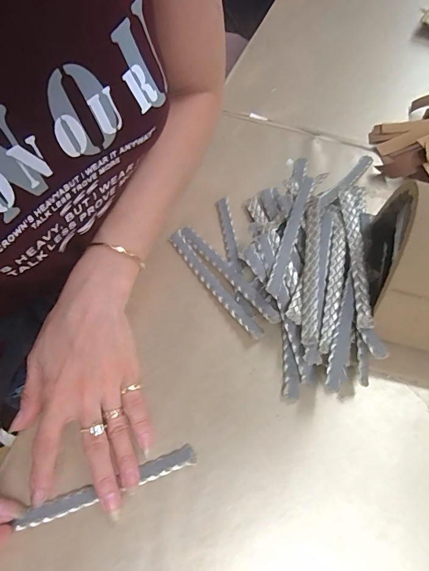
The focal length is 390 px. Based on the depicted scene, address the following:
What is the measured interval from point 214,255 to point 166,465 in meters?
0.19

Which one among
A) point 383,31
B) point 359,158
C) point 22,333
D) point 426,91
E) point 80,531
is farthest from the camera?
point 383,31

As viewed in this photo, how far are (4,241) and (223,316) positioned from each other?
0.19 m

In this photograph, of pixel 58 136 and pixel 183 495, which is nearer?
pixel 58 136

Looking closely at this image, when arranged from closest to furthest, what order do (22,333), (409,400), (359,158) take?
1. (409,400)
2. (22,333)
3. (359,158)

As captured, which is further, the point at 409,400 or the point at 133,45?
the point at 409,400

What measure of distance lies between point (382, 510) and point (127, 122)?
0.32 meters

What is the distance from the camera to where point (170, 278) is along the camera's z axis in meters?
0.38

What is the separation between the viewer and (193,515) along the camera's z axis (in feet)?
0.91

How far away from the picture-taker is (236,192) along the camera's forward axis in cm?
41.8

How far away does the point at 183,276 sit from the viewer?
0.38m

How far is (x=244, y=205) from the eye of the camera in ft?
1.34

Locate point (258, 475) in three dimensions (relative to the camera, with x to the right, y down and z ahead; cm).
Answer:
(3.3, 14.3, 29.3)

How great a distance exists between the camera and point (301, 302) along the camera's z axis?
0.33 meters

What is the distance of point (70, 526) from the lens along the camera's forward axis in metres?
0.28

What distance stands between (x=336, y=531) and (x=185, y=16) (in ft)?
1.28

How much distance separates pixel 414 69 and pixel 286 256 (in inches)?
15.39

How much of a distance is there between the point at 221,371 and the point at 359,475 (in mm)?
130

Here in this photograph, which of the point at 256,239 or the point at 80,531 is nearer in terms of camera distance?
the point at 80,531

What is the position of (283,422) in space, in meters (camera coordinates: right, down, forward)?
(0.055, 0.110, 0.313)

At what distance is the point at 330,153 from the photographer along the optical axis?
44.8cm

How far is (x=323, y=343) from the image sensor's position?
0.31 meters

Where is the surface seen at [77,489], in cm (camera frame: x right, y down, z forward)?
(-10.0, 14.9, 28.5)
